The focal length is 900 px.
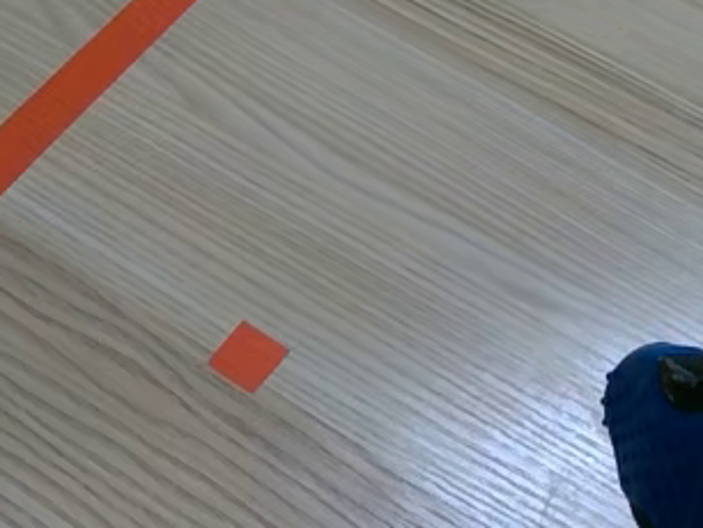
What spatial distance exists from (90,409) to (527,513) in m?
0.142

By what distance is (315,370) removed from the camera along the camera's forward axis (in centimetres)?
29.6

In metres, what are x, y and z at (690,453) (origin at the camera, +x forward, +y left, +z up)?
(0.095, -0.036, -0.020)

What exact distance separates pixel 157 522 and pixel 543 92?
0.731 ft

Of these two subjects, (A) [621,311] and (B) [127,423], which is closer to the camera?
(B) [127,423]

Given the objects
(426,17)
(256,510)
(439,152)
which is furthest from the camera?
(426,17)

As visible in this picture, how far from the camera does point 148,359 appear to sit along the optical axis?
0.292 metres

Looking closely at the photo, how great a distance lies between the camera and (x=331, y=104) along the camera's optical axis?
0.352m

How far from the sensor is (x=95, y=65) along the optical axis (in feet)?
1.144

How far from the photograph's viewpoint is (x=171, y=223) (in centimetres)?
31.8

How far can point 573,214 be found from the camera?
339 mm

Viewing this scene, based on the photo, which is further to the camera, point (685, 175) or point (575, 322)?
point (685, 175)

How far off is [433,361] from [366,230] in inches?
2.15

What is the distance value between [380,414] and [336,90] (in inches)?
5.25

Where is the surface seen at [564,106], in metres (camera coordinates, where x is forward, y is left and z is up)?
(0.364, -0.084, 0.062)

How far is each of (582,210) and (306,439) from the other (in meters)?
0.138

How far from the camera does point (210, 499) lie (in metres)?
0.271

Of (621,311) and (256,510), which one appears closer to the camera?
(256,510)

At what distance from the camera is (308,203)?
328mm

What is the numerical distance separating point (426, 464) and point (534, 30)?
7.66 inches

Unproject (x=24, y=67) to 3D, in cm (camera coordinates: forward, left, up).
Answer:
(34.5, 12.4, 7.4)

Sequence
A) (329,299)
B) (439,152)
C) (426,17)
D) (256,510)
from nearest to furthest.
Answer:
(256,510)
(329,299)
(439,152)
(426,17)

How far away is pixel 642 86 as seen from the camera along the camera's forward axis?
37.5 cm
